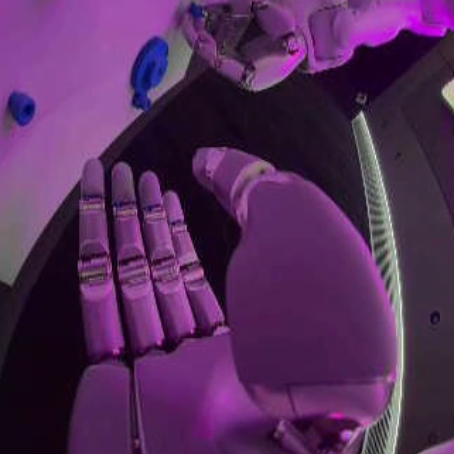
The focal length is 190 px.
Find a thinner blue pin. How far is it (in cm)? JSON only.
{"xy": [150, 67], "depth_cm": 18.3}
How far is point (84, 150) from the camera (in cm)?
16.6
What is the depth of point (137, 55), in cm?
16.4
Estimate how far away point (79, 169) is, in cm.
17.4
